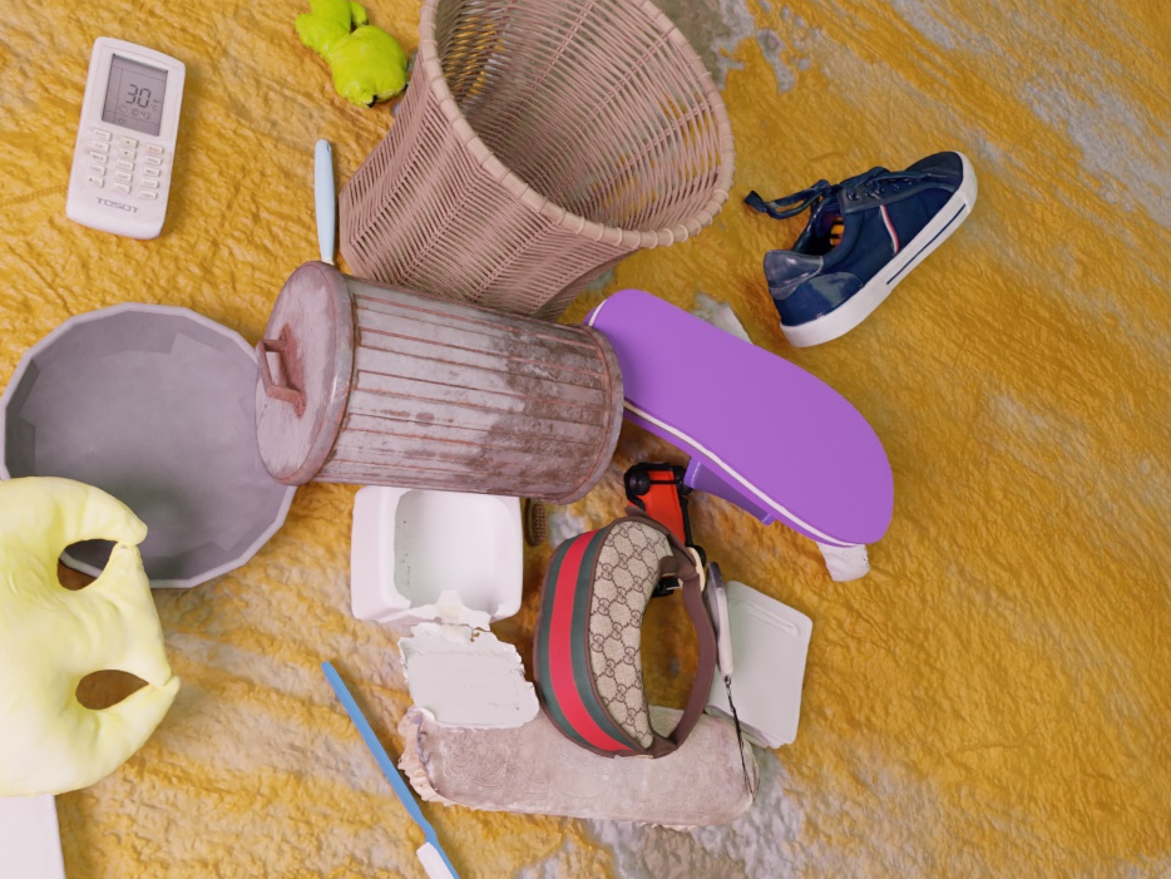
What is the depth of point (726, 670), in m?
0.822
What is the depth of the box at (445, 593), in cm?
75.3
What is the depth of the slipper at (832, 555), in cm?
93.8
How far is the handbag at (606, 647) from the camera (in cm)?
77.9
